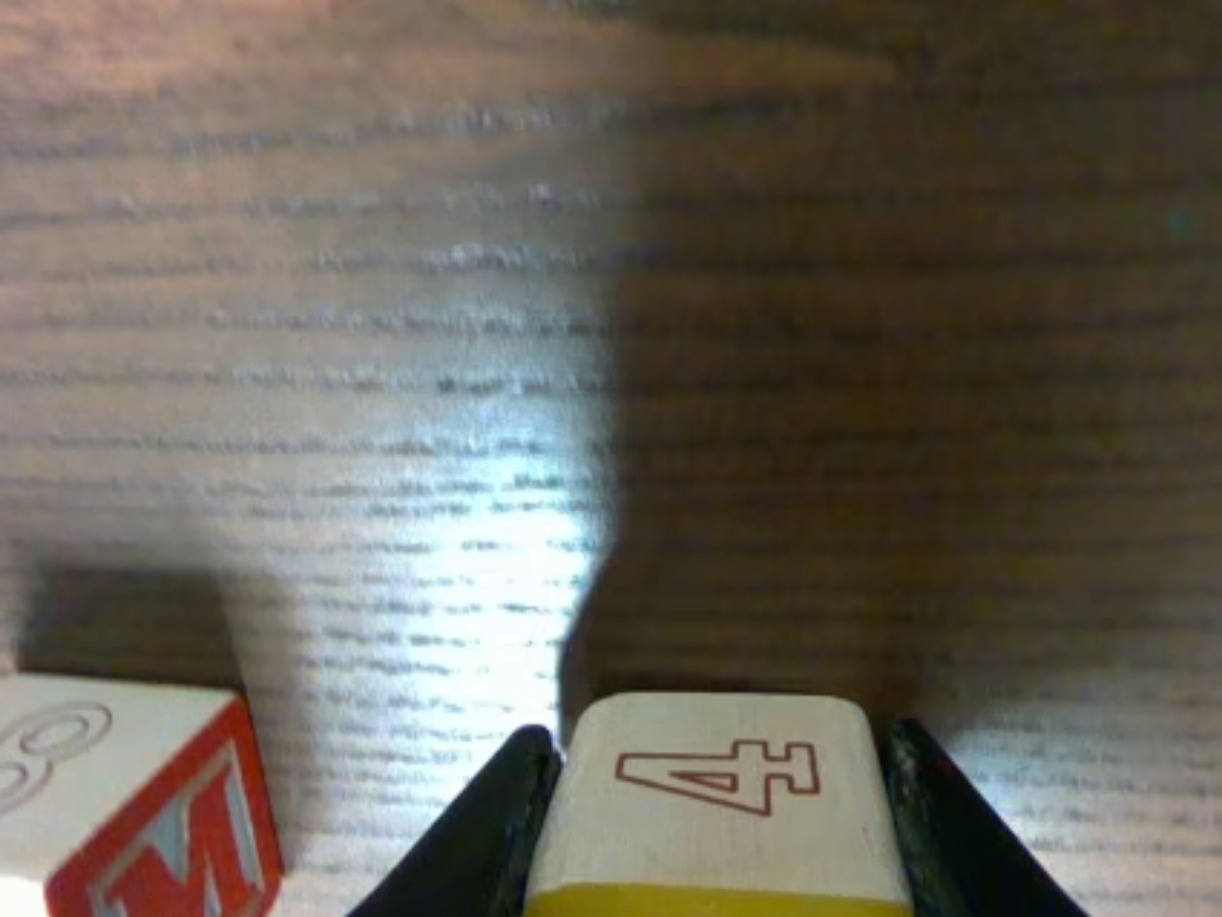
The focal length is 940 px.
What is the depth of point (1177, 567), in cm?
8.6
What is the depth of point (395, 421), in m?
0.092
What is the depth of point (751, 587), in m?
0.093
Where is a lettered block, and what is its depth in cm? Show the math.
Pixel: (714, 863)
Endpoints: (541, 837), (895, 837)
Apparent size = 895 - 541 = 354 px
True size ≈ 2.9 cm
Distance = focal length · true size / apparent size = 940 · 2.9 / 354 = 7.7 cm
